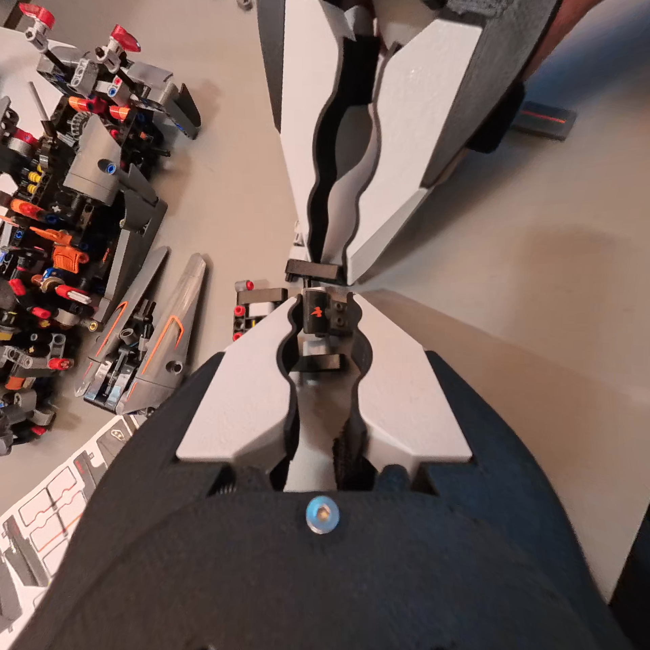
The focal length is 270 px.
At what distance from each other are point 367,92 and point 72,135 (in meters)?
0.225

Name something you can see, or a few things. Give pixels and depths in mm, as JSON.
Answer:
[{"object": "large car chassis", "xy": [52, 211], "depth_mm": 173}, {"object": "dark striped panel", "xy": [541, 123], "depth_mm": 153}]

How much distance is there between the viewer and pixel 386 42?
117mm

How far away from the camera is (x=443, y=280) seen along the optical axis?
15.5 centimetres

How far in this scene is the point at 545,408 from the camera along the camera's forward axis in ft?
0.446

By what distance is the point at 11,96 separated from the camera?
0.247m

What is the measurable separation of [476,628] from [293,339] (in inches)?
3.23

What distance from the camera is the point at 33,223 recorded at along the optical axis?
0.179 metres

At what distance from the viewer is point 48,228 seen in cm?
18.5

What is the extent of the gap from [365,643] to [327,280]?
5.57 inches

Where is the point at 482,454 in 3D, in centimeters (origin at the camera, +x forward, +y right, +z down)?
(6.3, 3.6, 3.0)

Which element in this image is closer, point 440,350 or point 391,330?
point 391,330

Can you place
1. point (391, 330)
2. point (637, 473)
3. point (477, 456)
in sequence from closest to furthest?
point (477, 456) → point (391, 330) → point (637, 473)

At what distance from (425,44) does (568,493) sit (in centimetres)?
18.9

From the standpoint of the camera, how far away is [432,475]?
0.192ft

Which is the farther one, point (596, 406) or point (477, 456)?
point (596, 406)

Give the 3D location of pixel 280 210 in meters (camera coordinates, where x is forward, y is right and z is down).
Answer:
(0.182, -0.030, -0.077)

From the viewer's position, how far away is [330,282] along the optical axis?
16.4cm
